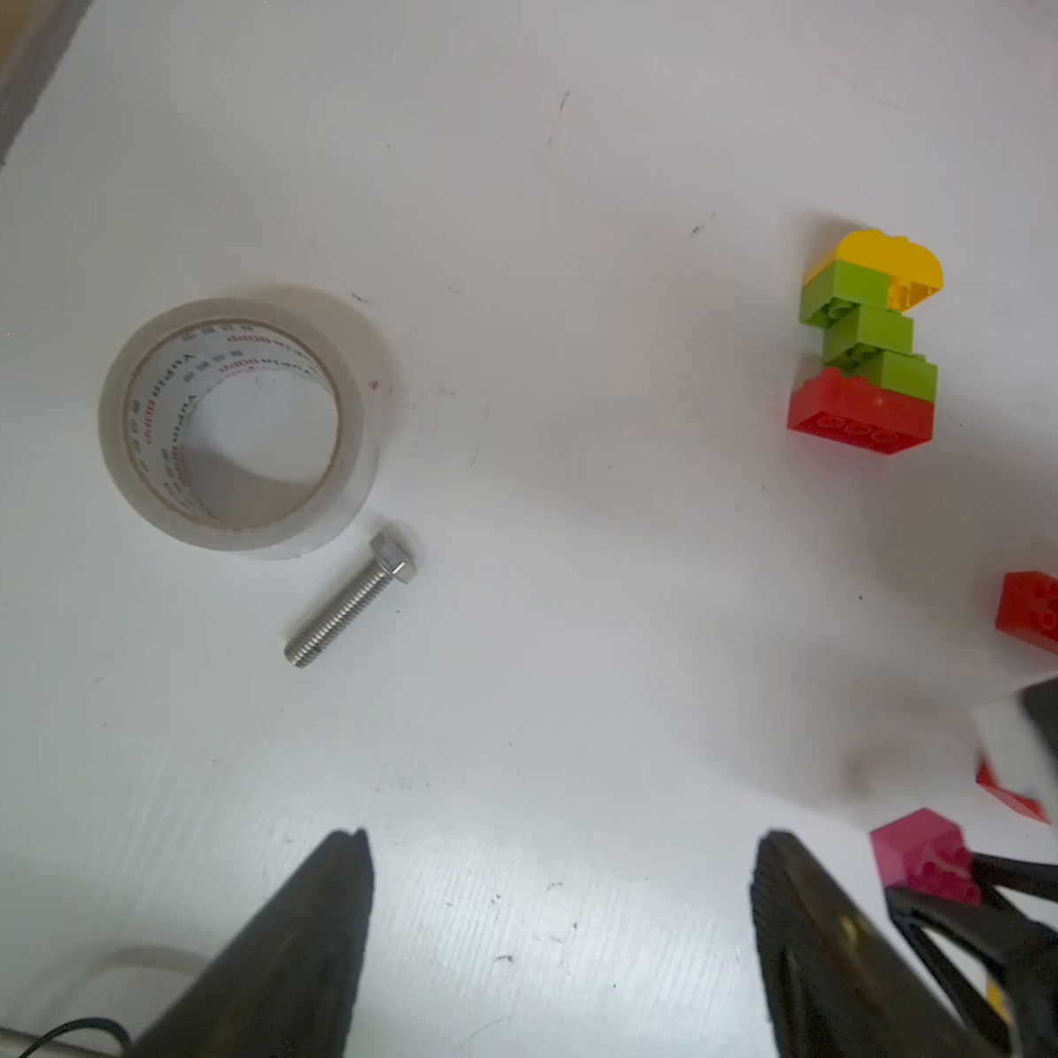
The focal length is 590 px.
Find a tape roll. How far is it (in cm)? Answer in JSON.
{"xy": [221, 339], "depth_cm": 24.7}
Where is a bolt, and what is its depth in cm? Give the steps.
Position in the image: (391, 563)
Endpoints: (290, 662), (402, 549)
Apparent size = sqrt((402 - 290)^2 + (662 - 549)^2) = 159 px
True size ≈ 6.7 cm
Distance = focal length * true size / apparent size = 590 * 6.7 / 159 = 24.9 cm
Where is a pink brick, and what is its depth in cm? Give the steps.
Position in the image: (920, 850)
Endpoints: (879, 874), (968, 851)
Apparent size = sqrt((968 - 879)^2 + (874 - 851)^2) = 92 px
True size ≈ 3.9 cm
Distance = focal length * true size / apparent size = 590 * 3.9 / 92 = 25.0 cm
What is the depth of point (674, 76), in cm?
33.8
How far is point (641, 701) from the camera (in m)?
0.292
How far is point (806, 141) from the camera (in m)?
0.349
